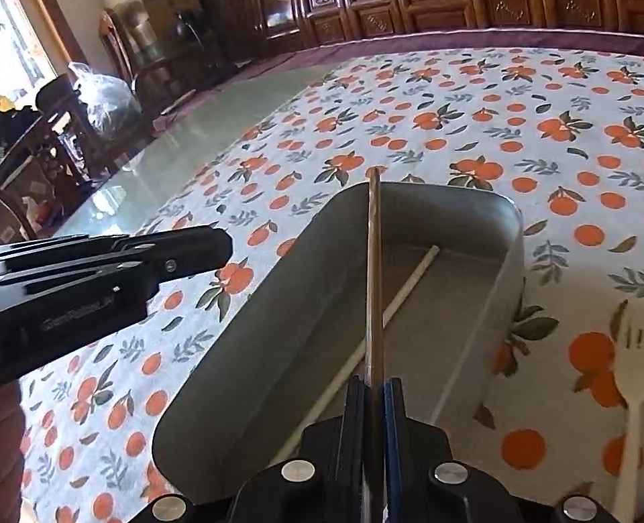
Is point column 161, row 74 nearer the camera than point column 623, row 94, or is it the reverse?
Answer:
Point column 623, row 94.
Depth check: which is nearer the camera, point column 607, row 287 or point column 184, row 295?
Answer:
Point column 607, row 287.
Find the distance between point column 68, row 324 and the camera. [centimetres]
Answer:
~9.9 centimetres.
